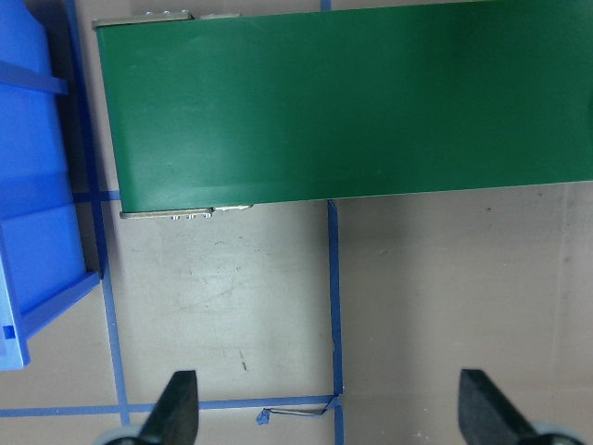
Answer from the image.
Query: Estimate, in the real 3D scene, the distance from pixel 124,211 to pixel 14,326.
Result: 12 centimetres
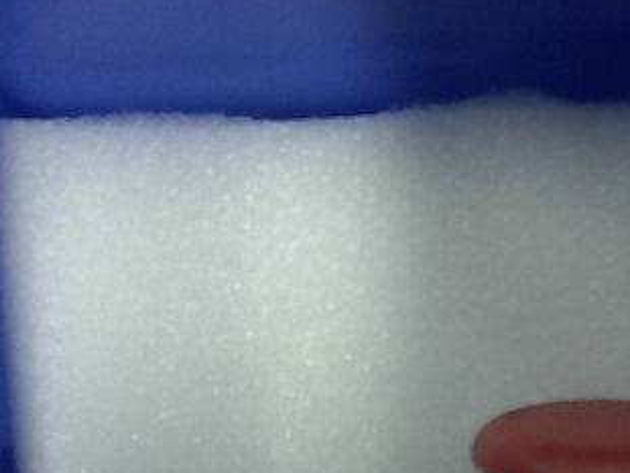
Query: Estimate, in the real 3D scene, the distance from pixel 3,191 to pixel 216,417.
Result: 6 centimetres
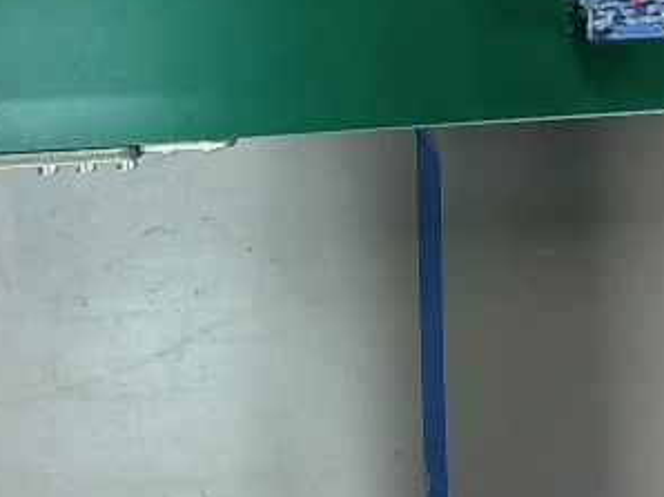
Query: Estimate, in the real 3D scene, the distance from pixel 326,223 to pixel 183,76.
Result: 11 centimetres
